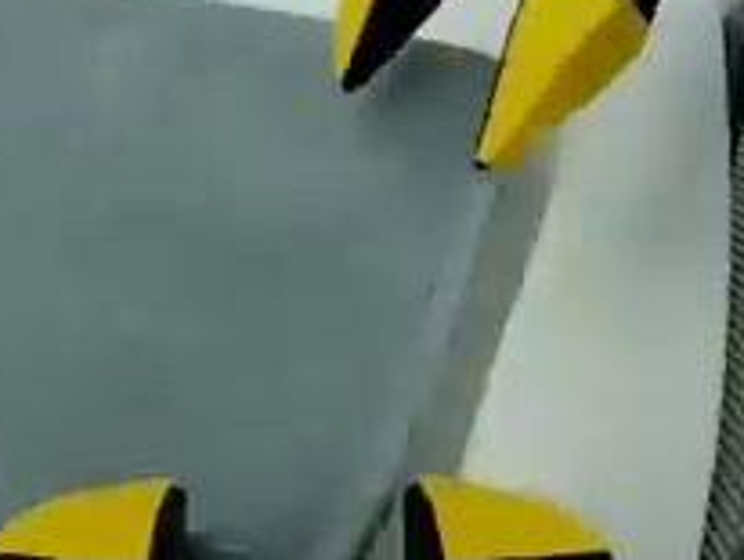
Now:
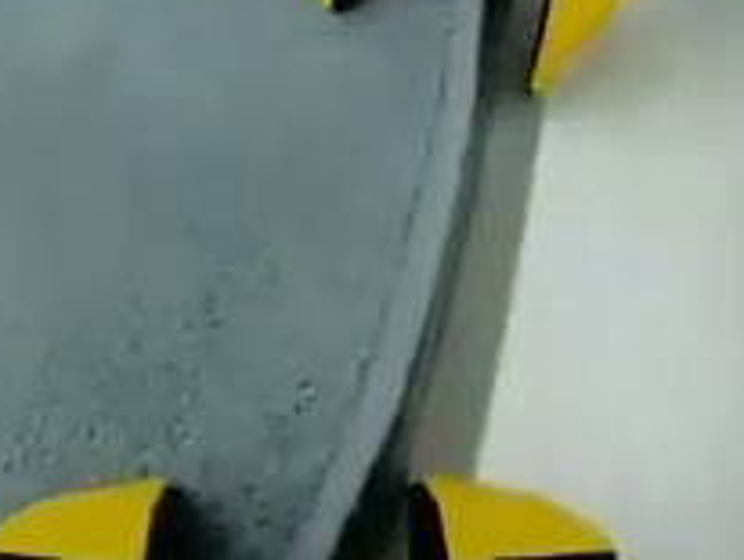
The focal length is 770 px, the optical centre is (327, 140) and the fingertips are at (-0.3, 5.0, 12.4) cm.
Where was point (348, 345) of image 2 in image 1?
[357, 403]
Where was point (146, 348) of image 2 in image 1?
[163, 385]
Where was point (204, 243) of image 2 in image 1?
[227, 306]
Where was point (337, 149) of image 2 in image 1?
[358, 244]
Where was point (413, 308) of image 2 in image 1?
[419, 383]
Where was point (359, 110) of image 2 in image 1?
[381, 214]
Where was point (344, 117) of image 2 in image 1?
[367, 218]
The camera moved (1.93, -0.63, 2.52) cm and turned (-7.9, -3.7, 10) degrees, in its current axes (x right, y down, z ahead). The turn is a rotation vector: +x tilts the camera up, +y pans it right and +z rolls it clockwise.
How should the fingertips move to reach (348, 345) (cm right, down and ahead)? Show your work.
Same point in image 1: (357, 403)
Lens distortion: small
With the camera's turn undone = (357, 403) rotated by (7.9, 3.7, -10) degrees = (440, 278)
Disparity in x = 440 - 348 = 92 px
Pixels from centre = 440 - 327 = 113 px
Depth = (focal length * move right - pixels from centre * move ahead) / disparity = (770 * 1.93 - 113 * 2.52) / 92 = (1486.1 - 284.76) / 92 = 1201.34 / 92 = 13.1 cm
Right of the camera = (x - centre x) * depth / focal length = (348 - 327) * 13.1 / 770 = 0.4 cm
Down from the camera = (y - centre y) * depth / focal length = (345 - 140) * 13.1 / 770 = 3.5 cm
Offset = (right, down, depth) - fingertips = (0.4, 3.5, 13.1) - (-0.3, 5.0, 12.4) = (0.7, -1.5, 0.7) cm
If I closed now, would that point be between the fingertips? maybe
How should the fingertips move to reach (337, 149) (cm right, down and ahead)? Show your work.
Same point in image 1: (358, 244)
Lens distortion: small
With the camera's turn undone = (358, 244) rotated by (7.9, 3.7, -10) degrees = (416, 127)
Disparity in x = 416 - 337 = 79 px
Pixels from centre = 416 - 327 = 89 px
Depth = (focal length * move right - pixels from centre * move ahead) / disparity = (770 * 1.93 - 89 * 2.52) / 79 = (1486.1 - 224.28) / 79 = 1261.82 / 79 = 16.0 cm
Right of the camera = (x - centre x) * depth / focal length = (337 - 327) * 16.0 / 770 = 0.2 cm
Down from the camera = (y - centre y) * depth / focal length = (149 - 140) * 16.0 / 770 = 0.2 cm
Offset = (right, down, depth) - fingertips = (0.2, 0.2, 16.0) - (-0.3, 5.0, 12.4) = (0.5, -4.8, 3.6) cm
If I closed now, would that point be between the fingertips? no
